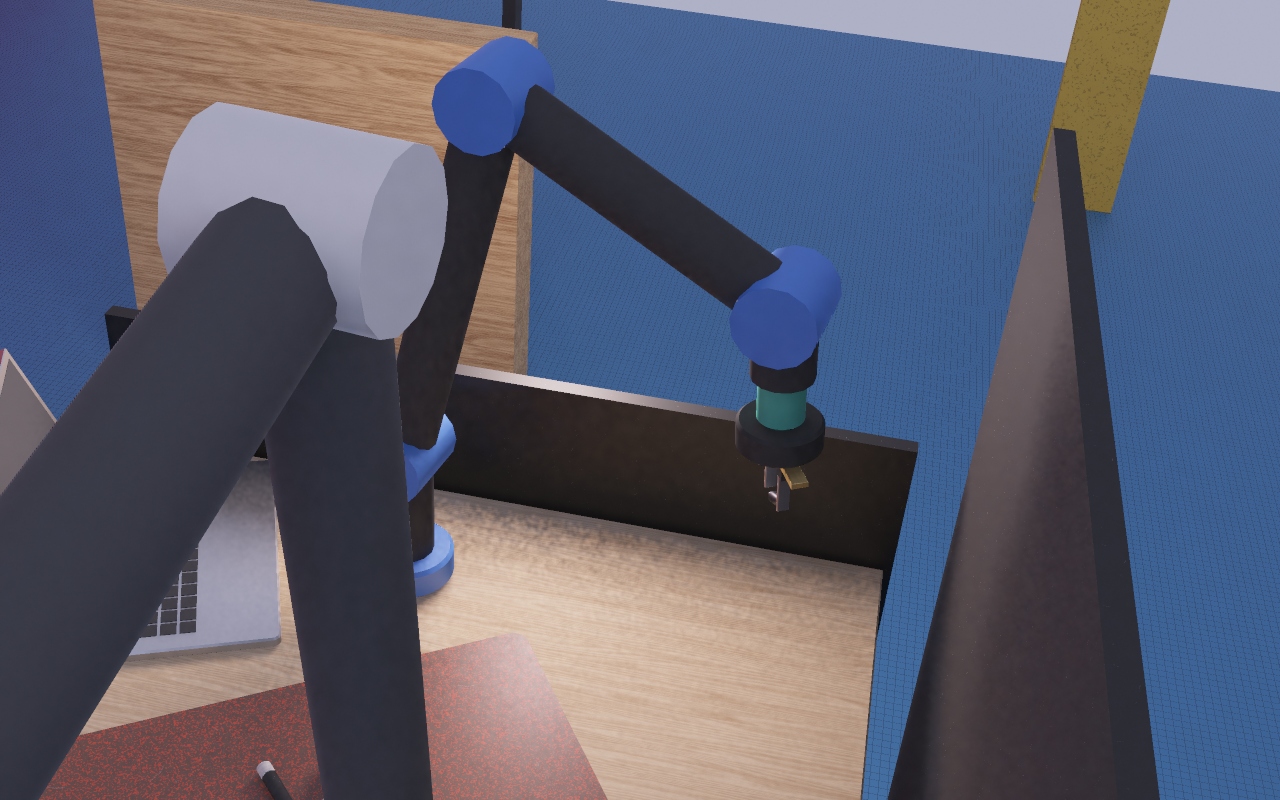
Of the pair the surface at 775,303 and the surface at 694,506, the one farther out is the surface at 694,506.
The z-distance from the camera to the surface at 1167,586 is 2.9 meters.
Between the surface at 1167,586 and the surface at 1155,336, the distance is 1.0 meters.
